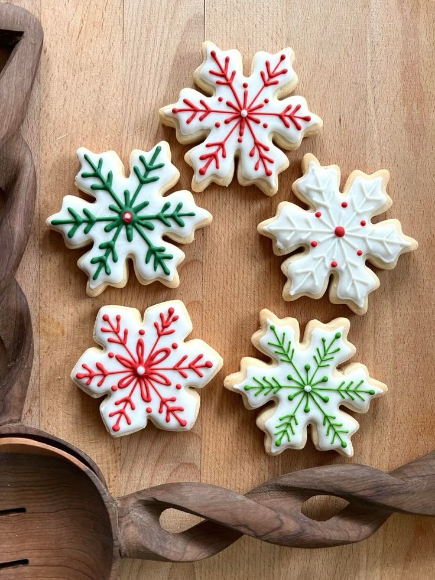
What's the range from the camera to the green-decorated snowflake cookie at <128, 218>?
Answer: Its depth is about 20.7 inches.
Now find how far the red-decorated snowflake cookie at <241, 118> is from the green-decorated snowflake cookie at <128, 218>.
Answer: approx 3.2 inches
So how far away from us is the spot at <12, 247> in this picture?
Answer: It's about 19.6 inches away.
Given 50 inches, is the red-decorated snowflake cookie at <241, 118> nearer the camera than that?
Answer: Yes.
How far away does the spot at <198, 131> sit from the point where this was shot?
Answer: Estimated at 21.0 inches.
